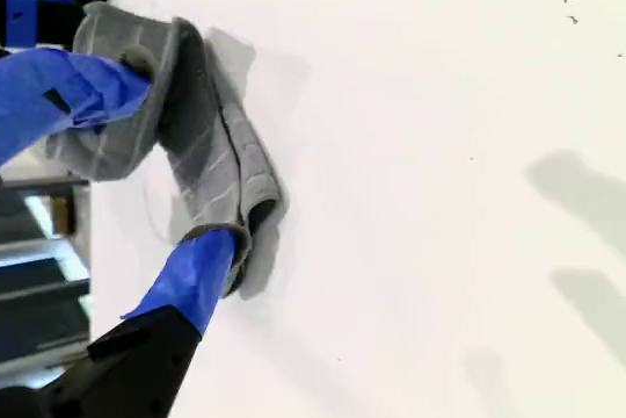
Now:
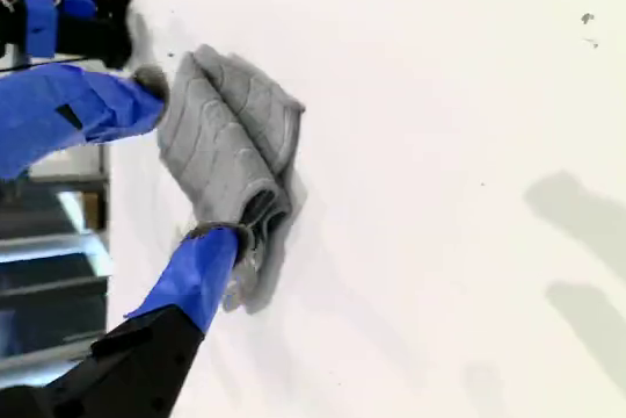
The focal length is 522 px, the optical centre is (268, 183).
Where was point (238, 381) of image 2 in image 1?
[234, 368]
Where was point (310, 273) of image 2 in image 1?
[305, 257]
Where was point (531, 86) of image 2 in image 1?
[518, 64]
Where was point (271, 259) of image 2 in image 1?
[266, 246]
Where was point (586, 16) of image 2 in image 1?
out of view
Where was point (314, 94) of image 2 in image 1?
[305, 82]
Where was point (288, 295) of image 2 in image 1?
[284, 280]
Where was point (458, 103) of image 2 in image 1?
[449, 84]
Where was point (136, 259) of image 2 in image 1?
[122, 257]
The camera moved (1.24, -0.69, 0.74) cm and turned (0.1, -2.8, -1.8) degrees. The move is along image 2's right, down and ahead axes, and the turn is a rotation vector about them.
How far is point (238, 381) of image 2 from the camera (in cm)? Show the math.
In image 1: (234, 368)
Lens distortion: small
Corrected for the turn = (234, 368) rotated by (-0.1, 2.8, 1.8) degrees = (254, 368)
Disparity in x = 254 - 238 = 16 px
Pixels from centre = 254 - 268 = -14 px
Depth = (focal length * move right - pixels from centre * move ahead) / disparity = (522 * 1.24 - (-14) * 0.74) / 16 = (647.28 - (-10.36)) / 16 = 657.64 / 16 = 41.1 cm
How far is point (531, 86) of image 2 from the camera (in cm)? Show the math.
In image 1: (518, 64)
Lens distortion: small
Corrected for the turn = (518, 64) rotated by (-0.1, 2.8, 1.8) degrees = (554, 70)
Disparity in x = 554 - 531 = 23 px
Pixels from centre = 554 - 268 = 286 px
Depth = (focal length * move right - pixels from centre * move ahead) / disparity = (522 * 1.24 - 286 * 0.74) / 23 = (647.28 - 211.64) / 23 = 435.64 / 23 = 18.9 cm
